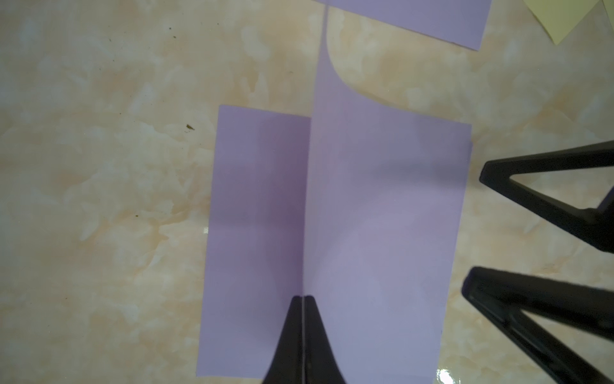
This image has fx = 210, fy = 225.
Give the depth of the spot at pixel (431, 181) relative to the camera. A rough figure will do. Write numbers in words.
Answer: seven inches
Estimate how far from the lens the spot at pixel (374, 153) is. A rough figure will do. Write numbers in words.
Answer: six inches
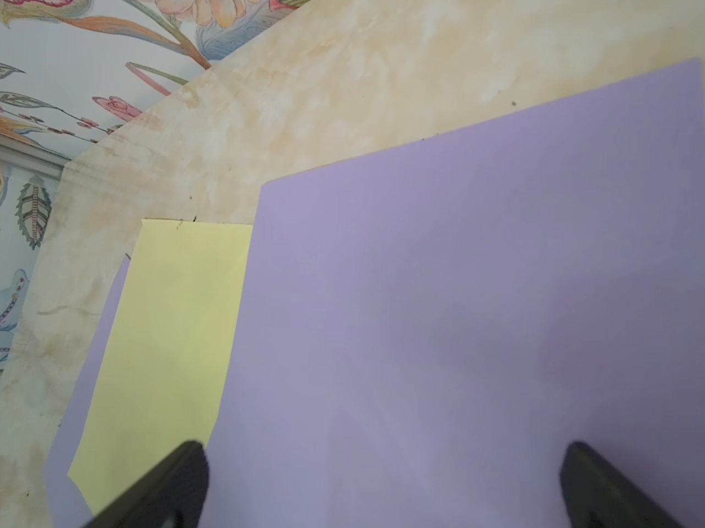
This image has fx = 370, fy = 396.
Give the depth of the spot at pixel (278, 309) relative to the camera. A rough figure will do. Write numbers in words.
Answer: seven inches
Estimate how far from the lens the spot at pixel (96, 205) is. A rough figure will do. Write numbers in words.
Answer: eighteen inches
